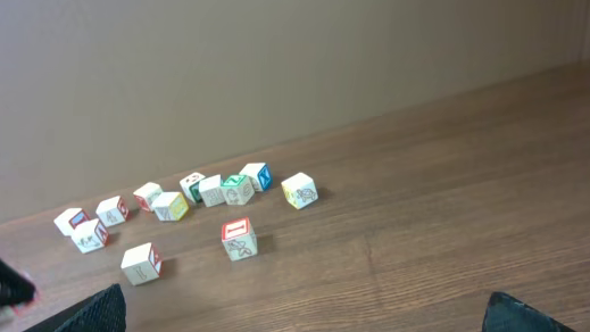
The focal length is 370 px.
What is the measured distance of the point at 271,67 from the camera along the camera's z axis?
1.894 feet

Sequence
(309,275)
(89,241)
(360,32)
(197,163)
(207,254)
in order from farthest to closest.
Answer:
(197,163) > (360,32) > (89,241) > (207,254) > (309,275)

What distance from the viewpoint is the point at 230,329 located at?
32.1cm

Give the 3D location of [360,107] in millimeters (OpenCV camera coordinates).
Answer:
(111, -98, 619)

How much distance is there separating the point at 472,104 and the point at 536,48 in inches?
5.89

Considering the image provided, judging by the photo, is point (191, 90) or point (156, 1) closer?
point (156, 1)

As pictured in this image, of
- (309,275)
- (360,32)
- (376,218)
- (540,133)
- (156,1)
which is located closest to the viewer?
(309,275)

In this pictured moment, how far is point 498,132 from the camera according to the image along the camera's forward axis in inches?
18.96

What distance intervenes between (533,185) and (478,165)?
0.068m

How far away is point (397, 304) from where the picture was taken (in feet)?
0.970

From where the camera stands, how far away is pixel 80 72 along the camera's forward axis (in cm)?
55.9

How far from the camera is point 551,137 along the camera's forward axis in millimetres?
440

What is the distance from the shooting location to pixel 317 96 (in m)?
0.604

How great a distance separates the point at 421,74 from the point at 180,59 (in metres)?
0.381

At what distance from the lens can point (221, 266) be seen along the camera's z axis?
0.397 m

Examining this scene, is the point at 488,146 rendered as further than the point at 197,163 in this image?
No

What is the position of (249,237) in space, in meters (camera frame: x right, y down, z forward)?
(-0.047, 0.075, 0.387)

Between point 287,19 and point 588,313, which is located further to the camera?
point 287,19

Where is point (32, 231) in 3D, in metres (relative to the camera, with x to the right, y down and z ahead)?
(-0.425, 0.106, 0.602)

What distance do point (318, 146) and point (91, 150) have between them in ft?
1.236

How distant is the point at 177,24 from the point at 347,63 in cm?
25.8

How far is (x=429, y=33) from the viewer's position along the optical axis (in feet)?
1.869

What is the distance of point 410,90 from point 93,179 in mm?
561
